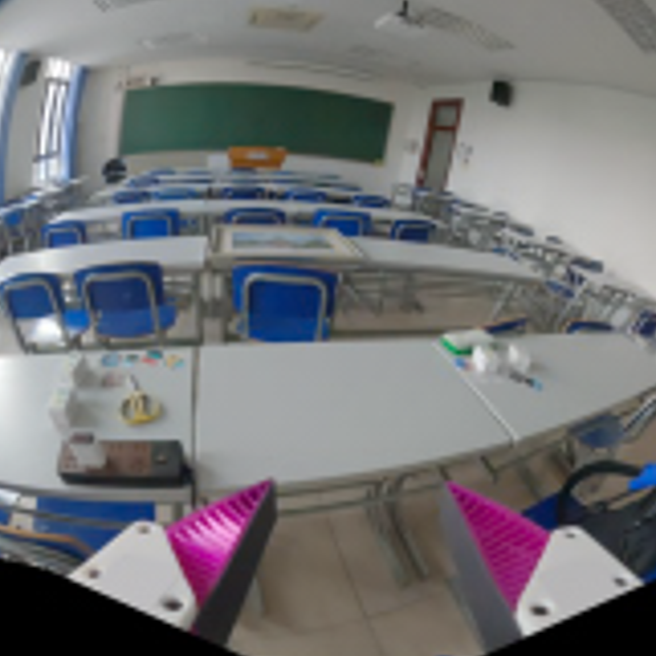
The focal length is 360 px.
Report the depth value at the tabletop at (315,405). Report lengths in mm. Approx. 672 mm
Report the depth value at pixel (633,535). Report lengths in mm. Approx. 434 mm
Report the depth value at pixel (486,564). Report lengths in mm. Approx. 79 mm
Report the depth value at pixel (185,405). Report lengths in mm. Approx. 621 mm
Report the depth value at pixel (360,120). Report lengths in mm. Approx. 6693 mm
Report the depth value at pixel (511,266). Report lengths in mm. Approx. 1892 mm
Pixel (360,120) is how far from the tabletop at (315,405)? Report lengths in mm. Approx. 7612 mm
Estimate depth: pixel (279,425). Report lengths in mm. Approx. 610 mm
